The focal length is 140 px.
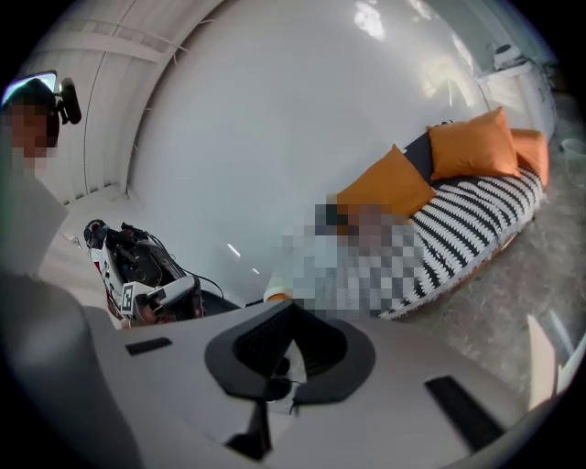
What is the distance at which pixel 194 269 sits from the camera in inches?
64.69

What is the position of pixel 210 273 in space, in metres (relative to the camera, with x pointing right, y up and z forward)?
(-1.092, -0.516, 1.587)

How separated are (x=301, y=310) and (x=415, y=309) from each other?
0.594m

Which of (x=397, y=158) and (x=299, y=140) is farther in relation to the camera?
(x=299, y=140)

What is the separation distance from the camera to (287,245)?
922 millimetres

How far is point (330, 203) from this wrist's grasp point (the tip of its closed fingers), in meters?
0.856

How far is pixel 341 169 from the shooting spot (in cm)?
79.8

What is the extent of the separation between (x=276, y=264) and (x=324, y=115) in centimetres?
121.3

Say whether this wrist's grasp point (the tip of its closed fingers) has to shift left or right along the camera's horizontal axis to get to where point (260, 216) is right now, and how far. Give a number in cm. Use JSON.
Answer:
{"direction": "left", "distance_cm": 26.4}

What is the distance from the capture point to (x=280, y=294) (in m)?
0.660

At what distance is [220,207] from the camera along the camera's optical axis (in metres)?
1.101

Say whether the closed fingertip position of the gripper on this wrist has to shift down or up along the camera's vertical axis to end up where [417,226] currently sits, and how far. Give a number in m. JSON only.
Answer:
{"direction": "up", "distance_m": 0.085}

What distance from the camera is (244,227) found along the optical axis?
114.8 centimetres

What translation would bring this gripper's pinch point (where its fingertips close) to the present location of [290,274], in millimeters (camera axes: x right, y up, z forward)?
(-15, -163, 605)

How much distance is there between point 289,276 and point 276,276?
0.312 feet

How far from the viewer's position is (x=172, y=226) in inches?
53.18

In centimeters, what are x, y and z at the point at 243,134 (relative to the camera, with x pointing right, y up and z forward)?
(-35.3, 67.9, 79.5)

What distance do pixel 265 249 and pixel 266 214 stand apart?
33.4cm

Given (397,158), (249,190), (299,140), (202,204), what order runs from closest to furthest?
(397,158)
(299,140)
(249,190)
(202,204)

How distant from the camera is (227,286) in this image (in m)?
1.629

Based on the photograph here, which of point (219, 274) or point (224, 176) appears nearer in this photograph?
point (224, 176)

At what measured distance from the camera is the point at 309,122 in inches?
27.61

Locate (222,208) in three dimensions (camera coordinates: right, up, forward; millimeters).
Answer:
(-617, 215, 1100)

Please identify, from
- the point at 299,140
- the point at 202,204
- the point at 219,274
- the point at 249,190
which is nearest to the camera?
the point at 299,140

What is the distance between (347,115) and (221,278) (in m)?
2.014

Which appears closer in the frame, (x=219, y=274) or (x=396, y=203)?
(x=396, y=203)

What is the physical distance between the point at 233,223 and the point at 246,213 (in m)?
0.171
